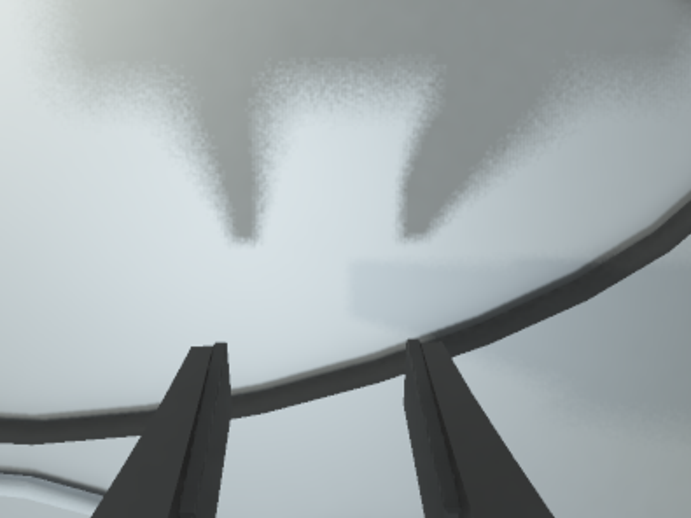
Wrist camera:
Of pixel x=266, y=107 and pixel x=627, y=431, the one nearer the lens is pixel x=266, y=107.
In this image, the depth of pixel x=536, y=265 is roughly 153 millimeters.
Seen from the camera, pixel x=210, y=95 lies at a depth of 130 millimeters.
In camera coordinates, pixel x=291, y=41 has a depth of 126 millimeters.
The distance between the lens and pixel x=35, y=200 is 140 millimeters.
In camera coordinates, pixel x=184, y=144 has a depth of 135 millimeters.
